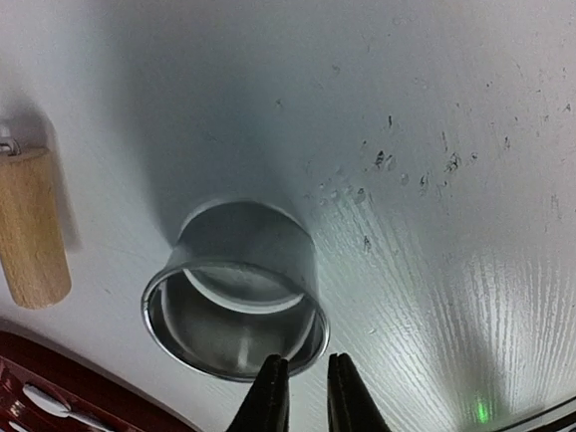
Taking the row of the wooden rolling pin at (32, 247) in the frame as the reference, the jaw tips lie below it.
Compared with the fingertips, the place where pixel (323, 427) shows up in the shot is lower.
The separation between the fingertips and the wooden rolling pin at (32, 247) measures 0.111 m.
